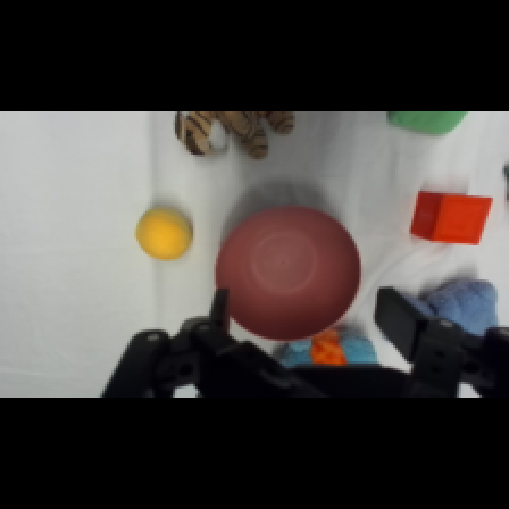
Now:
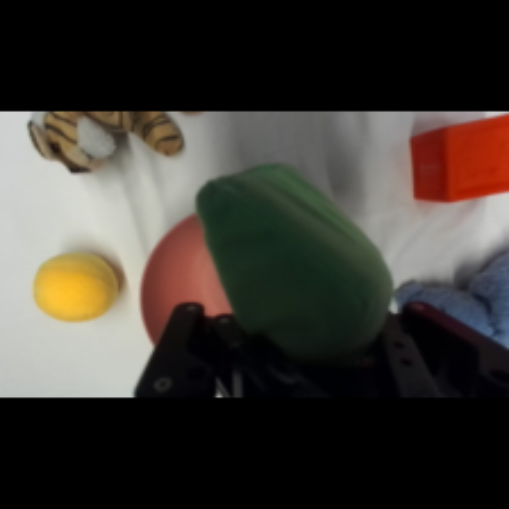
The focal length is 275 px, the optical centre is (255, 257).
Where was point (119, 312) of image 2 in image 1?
[178, 260]
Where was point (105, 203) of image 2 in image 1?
[195, 177]
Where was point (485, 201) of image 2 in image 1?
[452, 246]
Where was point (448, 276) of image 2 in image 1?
[416, 289]
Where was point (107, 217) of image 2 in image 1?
[194, 187]
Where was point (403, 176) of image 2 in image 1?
[406, 215]
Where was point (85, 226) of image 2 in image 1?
[174, 189]
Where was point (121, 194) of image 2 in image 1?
[209, 174]
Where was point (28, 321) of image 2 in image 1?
[103, 250]
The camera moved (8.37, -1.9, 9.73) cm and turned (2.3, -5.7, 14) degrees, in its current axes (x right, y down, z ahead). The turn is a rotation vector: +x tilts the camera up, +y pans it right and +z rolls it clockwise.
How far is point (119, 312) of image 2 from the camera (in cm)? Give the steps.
In image 1: (178, 260)
Lens distortion: small
Corrected for the turn = (178, 260) rotated by (-2.3, 5.7, -14) degrees = (211, 286)
Parallax in x = 211 − 119 = 92 px
Pixels from centre = 211 − 255 = -44 px
Depth = (focal length × move right − pixels from centre × move ahead) / parallax = (275 × 8.37 − (-44) × 9.73) / 92 = (2301.75 − (-428.12)) / 92 = 2729.87 / 92 = 29.7 cm
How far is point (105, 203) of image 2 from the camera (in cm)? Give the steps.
In image 1: (195, 177)
Lens distortion: small
Corrected for the turn = (195, 177) rotated by (-2.3, 5.7, -14) degrees = (208, 203)
Parallax in x = 208 − 105 = 103 px
Pixels from centre = 208 − 255 = -47 px
Depth = (focal length × move right − pixels from centre × move ahead) / parallax = (275 × 8.37 − (-47) × 9.73) / 103 = (2301.75 − (-457.31)) / 103 = 2759.06 / 103 = 26.8 cm
